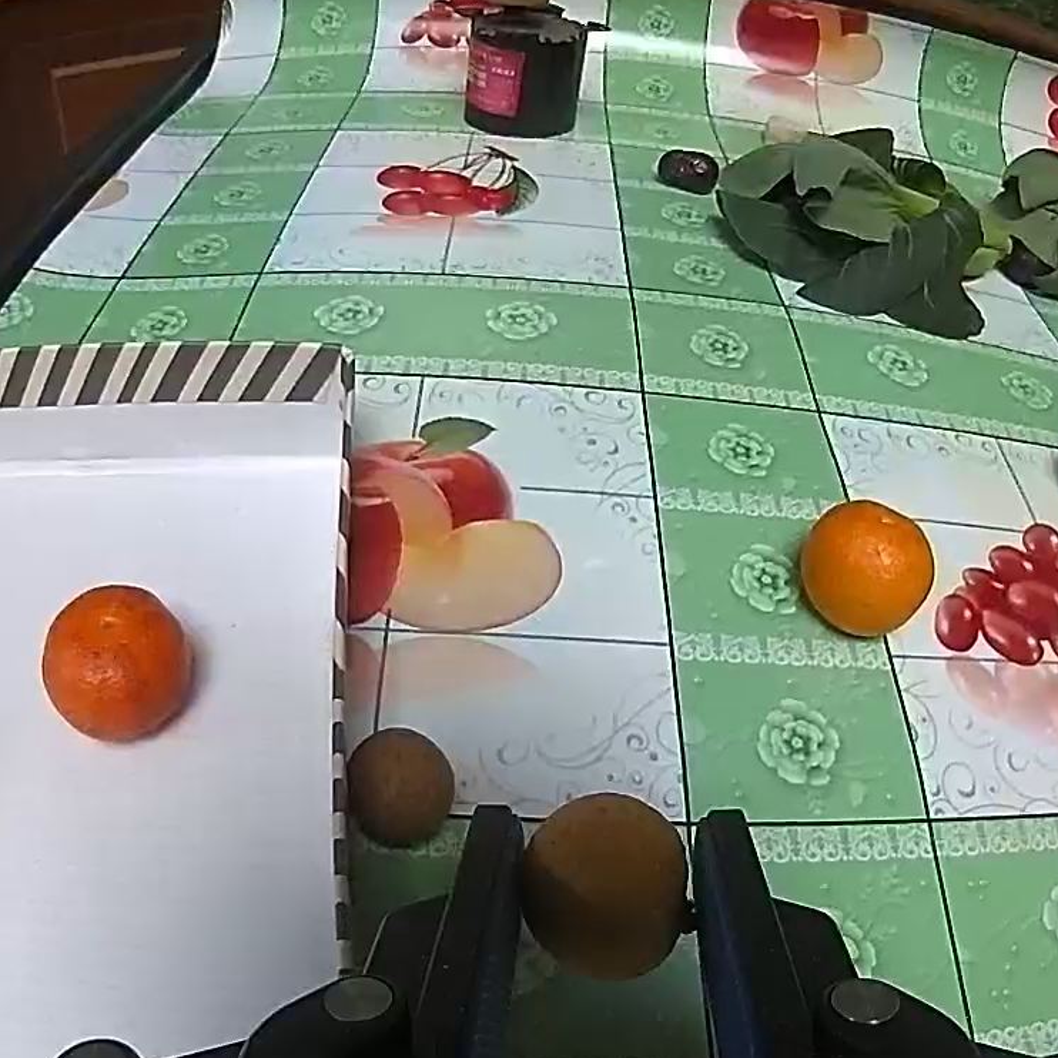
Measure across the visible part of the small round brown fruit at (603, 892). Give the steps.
Physical size ≈ 2.5 cm
Endpoints: (603, 793), (603, 980)
Apparent size = 980 - 793 = 187 px
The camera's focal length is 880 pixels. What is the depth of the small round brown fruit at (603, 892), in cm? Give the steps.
Depth = focal length · physical size / apparent size = 880 · 2.5 / 187 = 11.8 cm
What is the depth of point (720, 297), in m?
0.312
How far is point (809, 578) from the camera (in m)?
0.218
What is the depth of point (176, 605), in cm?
19.4
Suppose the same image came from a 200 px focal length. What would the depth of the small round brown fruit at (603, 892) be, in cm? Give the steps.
Depth = focal length · physical size / apparent size = 200 · 2.5 / 187 = 2.7 cm
